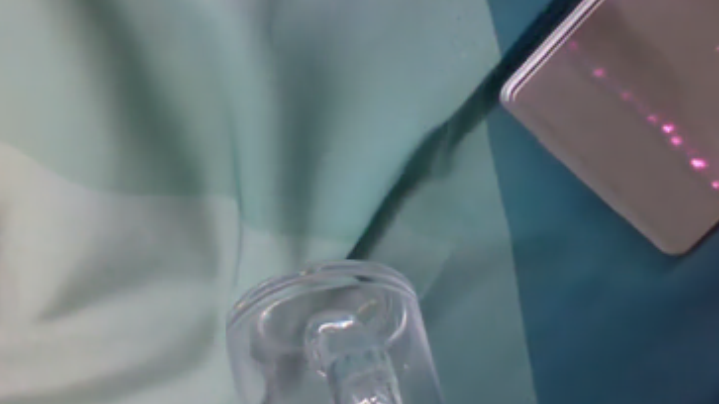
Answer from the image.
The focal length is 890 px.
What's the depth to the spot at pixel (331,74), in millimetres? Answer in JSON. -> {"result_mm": 325}
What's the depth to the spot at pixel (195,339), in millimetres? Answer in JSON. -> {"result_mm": 357}
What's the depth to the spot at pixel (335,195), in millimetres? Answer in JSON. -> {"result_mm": 330}
